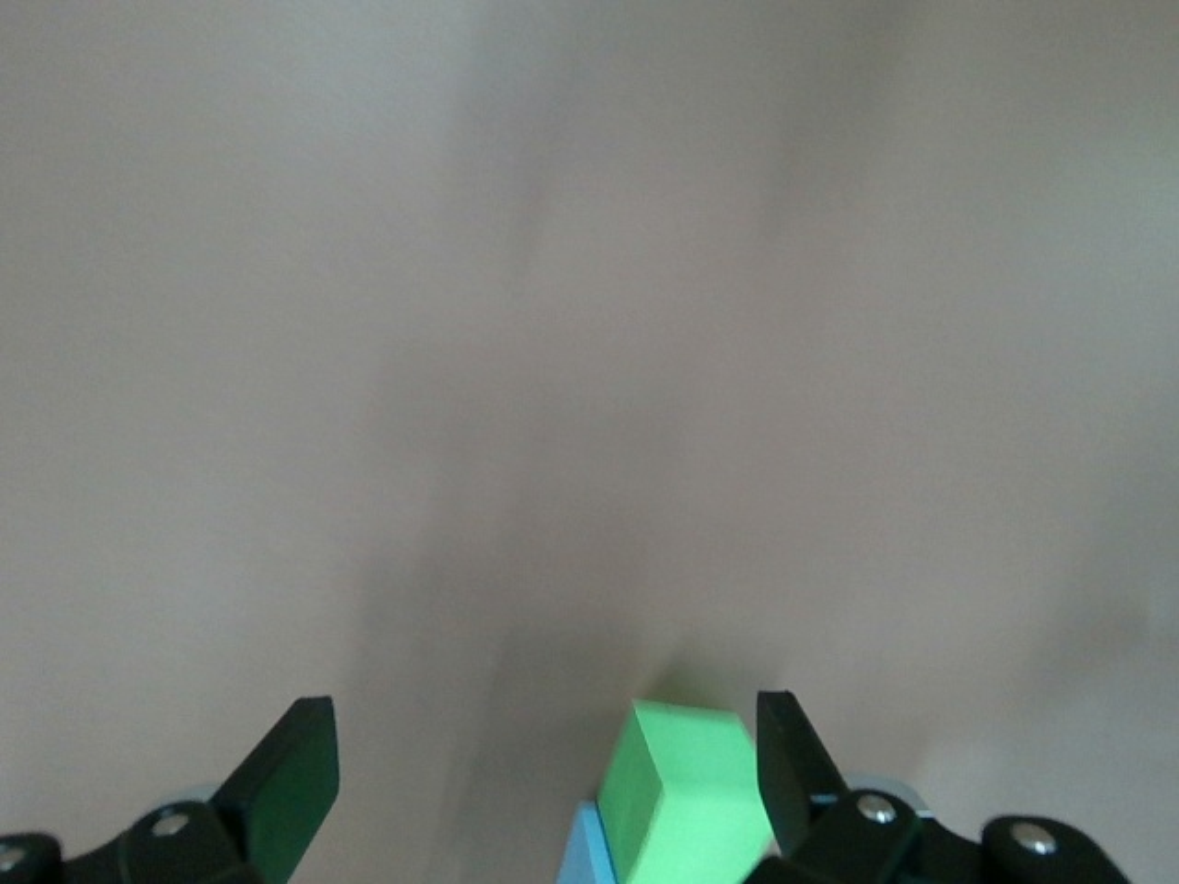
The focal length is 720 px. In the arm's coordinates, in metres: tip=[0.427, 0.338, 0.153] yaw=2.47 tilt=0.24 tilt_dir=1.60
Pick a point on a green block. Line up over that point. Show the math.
Green block: at (686, 794)
Where the gripper would land: (510, 479)
Gap right in the image ≈ 0.066 m
Gap up in the image ≈ -0.126 m
Image right, in the arm's axes = (cos(yaw), sin(yaw)) = (cos(2.47), sin(2.47)) = (-0.783, 0.622)
Image up, in the arm's axes = (-sin(yaw), cos(yaw)) = (-0.622, -0.783)
Move = gap right × image right + gap up × image up = 0.066 × (-0.783, 0.622) + (-0.126) × (-0.622, -0.783) = (0.027, 0.140) m
Goal = tip + move = (0.427, 0.338) + (0.027, 0.140) = (0.454, 0.478) m
Length of the move = √(0.027² + 0.140²) = 0.143 m
Lined up before moving (within 0.02 m)? 0.143 ≥ 0.02, so no
